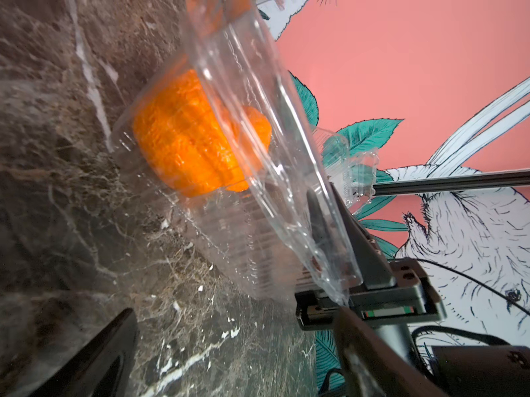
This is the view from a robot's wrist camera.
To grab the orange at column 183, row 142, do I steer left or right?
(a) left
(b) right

a

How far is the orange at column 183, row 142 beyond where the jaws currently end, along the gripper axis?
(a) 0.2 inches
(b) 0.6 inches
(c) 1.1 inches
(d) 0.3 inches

c

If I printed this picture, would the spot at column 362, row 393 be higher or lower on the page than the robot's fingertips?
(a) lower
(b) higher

a

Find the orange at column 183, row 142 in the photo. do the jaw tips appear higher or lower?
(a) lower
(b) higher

a

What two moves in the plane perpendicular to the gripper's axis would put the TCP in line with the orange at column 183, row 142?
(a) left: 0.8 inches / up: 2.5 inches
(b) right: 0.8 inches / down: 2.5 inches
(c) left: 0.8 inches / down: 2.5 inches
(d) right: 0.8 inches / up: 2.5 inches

a

